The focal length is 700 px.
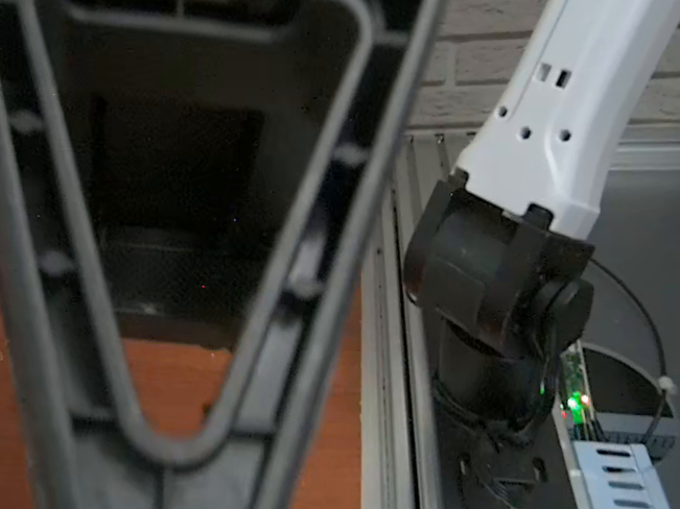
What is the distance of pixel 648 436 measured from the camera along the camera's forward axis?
48.4 cm

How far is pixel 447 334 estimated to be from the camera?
45.1 cm

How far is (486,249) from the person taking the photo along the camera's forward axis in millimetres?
392

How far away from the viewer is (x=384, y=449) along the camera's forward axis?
46.8 centimetres

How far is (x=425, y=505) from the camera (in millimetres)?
440

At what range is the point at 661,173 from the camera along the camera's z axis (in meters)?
0.68
